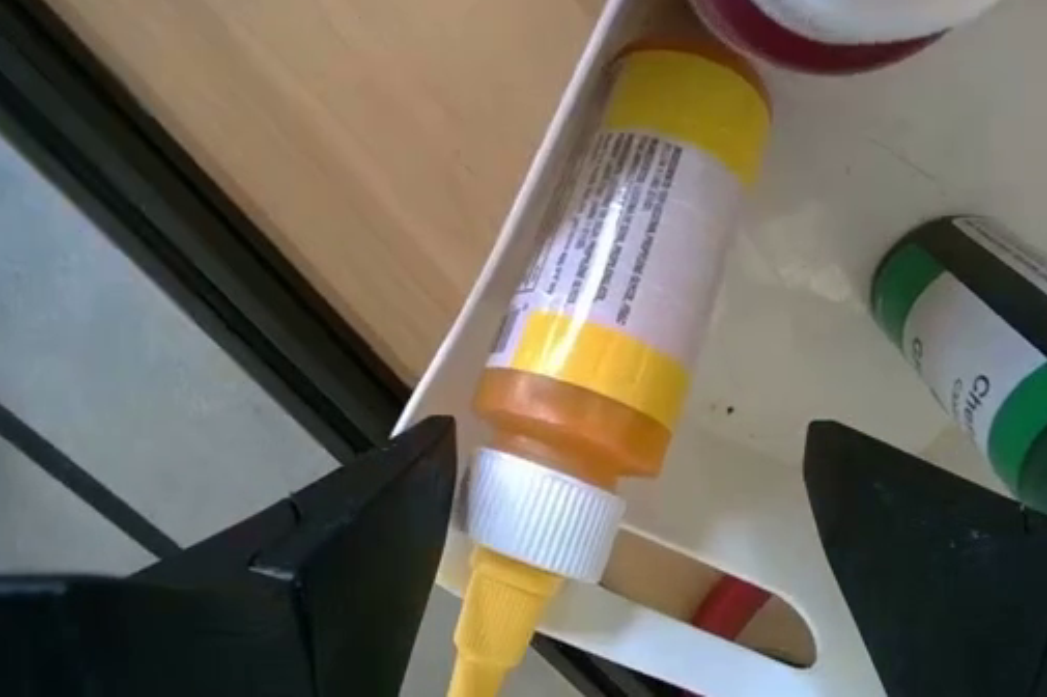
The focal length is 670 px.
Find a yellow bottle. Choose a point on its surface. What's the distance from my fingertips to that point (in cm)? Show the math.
Where the fingertips would meet: pixel (628, 447), depth: about 11.0 cm
Yellow bottle: pixel (598, 341), depth: about 10.1 cm
Ahead = object depth - fingertip depth = 10.1 - 11.0 = -0.9 cm
Right of the fingertips: about -0.5 cm
Down from the fingertips: about -1.7 cm
Total distance = sqrt(ahead^2 + right^2 + down^2) = sqrt((-0.9)^2 + (-0.5)^2 + (-1.7)^2) = 2.0 cm
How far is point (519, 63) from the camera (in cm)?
14.9
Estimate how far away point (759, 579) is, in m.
0.145
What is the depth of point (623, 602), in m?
0.123
